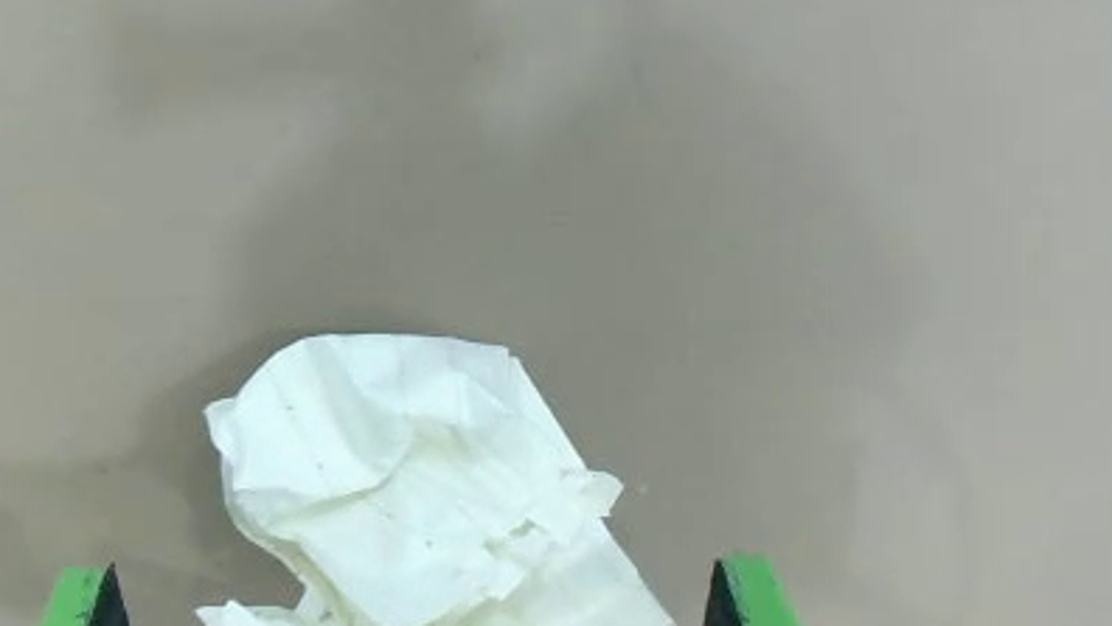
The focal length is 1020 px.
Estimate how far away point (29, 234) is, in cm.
15.3
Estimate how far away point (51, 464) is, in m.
0.161
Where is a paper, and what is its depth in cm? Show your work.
Location: (400, 470)
Edges: (222, 467), (625, 556)
Size in pixels = √((625 − 222)² + (556 − 467)²) = 413 px
Actual size ≈ 5.7 cm
Distance from the camera = focal length × actual size ÷ size in pixels = 1020 × 5.7 ÷ 413 = 14.1 cm
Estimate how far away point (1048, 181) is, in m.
0.156
